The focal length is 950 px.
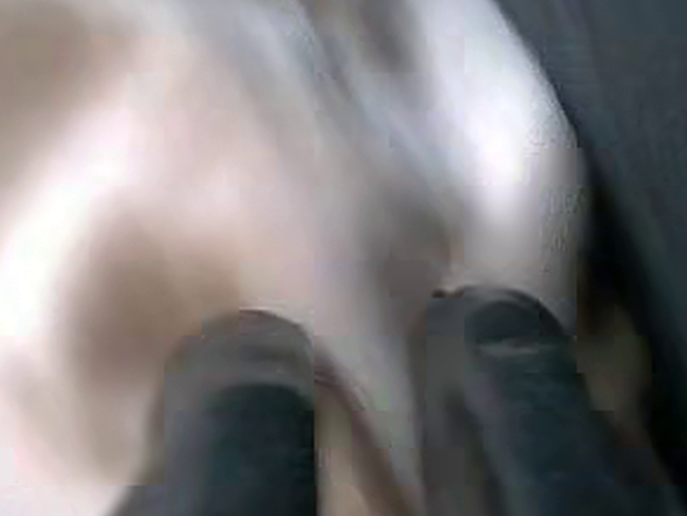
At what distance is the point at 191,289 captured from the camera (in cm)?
10.1

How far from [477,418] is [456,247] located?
45 mm

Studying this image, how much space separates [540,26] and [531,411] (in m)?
0.08

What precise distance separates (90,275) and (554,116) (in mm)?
66

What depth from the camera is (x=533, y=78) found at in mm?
132

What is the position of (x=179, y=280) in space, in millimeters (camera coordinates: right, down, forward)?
(-18, 2, 102)

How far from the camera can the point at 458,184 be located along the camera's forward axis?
0.12 metres

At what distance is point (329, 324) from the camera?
0.10 meters

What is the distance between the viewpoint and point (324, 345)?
101 millimetres

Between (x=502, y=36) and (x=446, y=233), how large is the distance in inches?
1.41

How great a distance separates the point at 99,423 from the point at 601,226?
7.2cm

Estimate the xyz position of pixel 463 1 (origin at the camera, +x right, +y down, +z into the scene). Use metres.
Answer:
(0.018, -0.038, 0.140)

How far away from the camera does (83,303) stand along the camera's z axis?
10.1 cm

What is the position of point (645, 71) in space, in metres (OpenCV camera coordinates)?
(0.038, -0.024, 0.120)

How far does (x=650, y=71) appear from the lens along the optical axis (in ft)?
0.39

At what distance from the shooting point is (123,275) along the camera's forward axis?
102mm

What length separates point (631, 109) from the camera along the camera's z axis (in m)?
0.12
